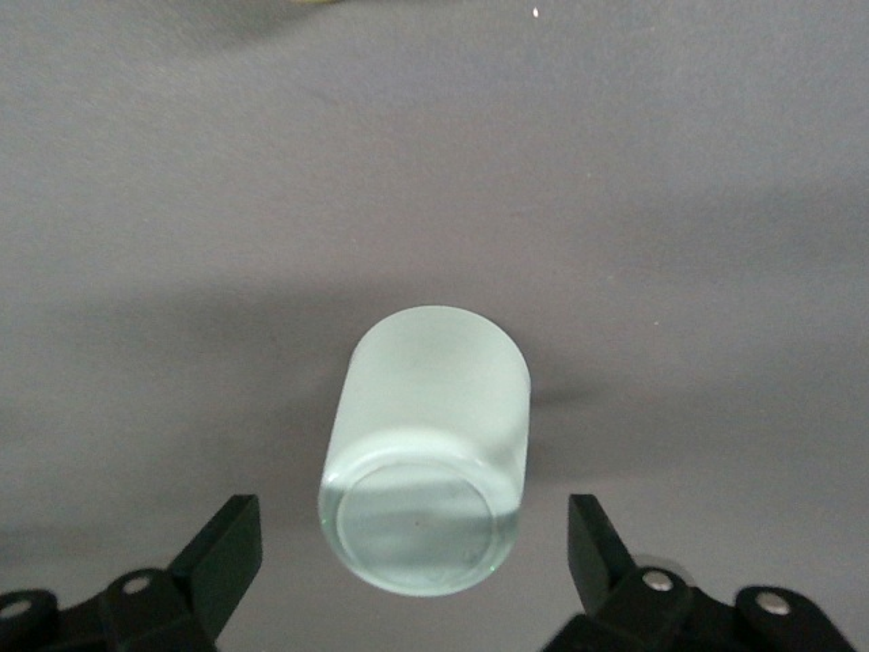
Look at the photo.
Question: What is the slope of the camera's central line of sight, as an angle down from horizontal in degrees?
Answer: 70 deg.

